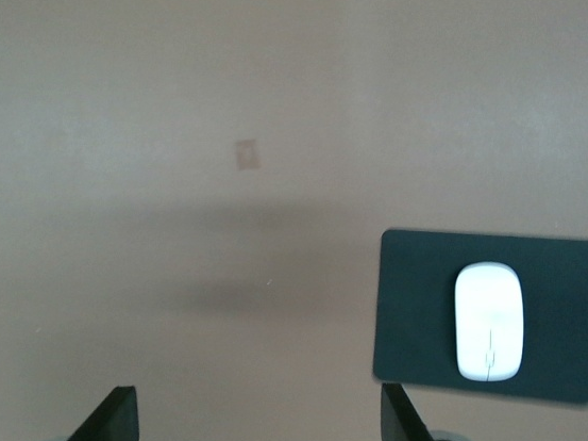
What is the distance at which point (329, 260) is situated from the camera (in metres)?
0.42

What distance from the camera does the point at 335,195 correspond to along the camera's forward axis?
0.41 m

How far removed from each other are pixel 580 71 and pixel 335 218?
0.24 metres

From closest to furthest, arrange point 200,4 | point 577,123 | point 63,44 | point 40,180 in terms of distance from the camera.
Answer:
point 577,123 → point 200,4 → point 63,44 → point 40,180

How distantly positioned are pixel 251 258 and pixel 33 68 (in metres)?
0.32

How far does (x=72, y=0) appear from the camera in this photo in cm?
42.6

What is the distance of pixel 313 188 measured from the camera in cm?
41.0

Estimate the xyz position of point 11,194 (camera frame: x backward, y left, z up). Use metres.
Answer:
(-0.476, 0.333, 0.031)

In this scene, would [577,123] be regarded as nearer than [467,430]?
Yes

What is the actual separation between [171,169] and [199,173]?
0.03m

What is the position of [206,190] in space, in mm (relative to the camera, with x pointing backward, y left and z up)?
(-431, 91, 31)

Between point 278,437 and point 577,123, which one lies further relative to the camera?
point 278,437

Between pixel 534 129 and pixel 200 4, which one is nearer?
pixel 534 129

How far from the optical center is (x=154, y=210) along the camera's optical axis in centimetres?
44.5

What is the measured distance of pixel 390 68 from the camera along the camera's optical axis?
1.247 ft

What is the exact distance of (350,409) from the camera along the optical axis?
0.44 metres

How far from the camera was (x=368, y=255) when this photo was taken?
16.17 inches

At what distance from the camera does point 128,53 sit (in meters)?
0.42

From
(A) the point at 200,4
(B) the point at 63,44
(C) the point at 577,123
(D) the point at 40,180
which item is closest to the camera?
(C) the point at 577,123

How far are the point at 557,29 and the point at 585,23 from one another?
2.0 centimetres

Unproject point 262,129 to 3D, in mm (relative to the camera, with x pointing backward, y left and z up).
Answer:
(-411, 32, 90)

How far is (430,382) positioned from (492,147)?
0.24m

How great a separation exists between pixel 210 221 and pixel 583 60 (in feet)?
1.21
